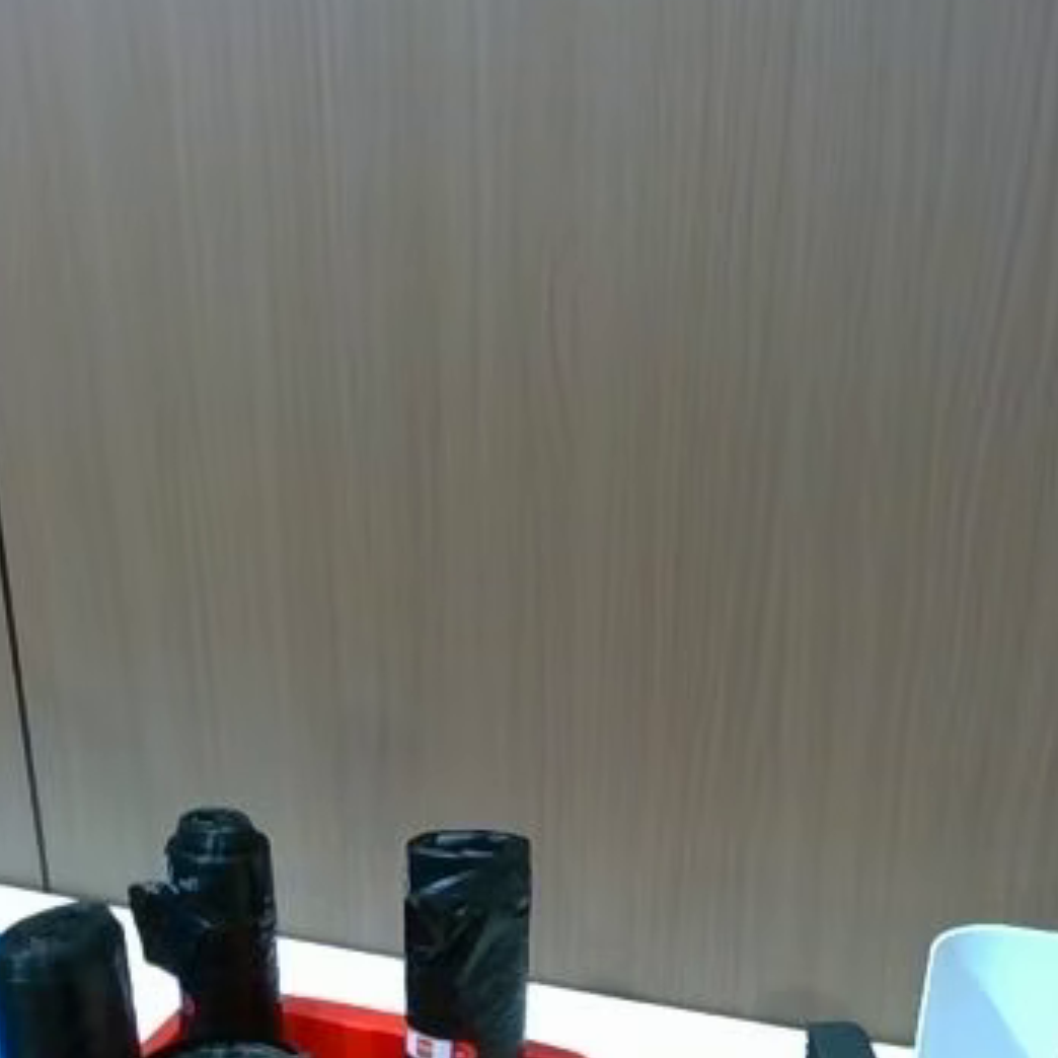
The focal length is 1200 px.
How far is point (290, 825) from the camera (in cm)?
67.5
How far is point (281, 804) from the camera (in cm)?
67.3
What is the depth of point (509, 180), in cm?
53.5
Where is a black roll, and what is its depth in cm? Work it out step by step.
Pixel: (469, 883)
Opposite edges: (409, 1046), (518, 1050)
Size in the image = sqrt((518 - 409)^2 + (1050 - 1046)^2) = 109 px
Actual size: about 4.0 cm
Depth = focal length * actual size / size in the image = 1200 * 4.0 / 109 = 44.0 cm
